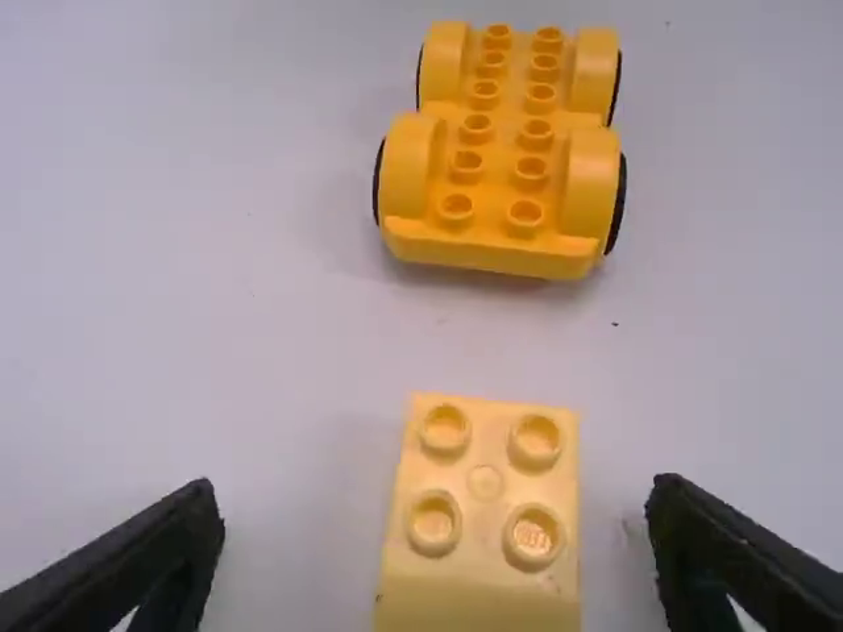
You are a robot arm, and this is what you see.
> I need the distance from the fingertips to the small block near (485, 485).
1.3cm
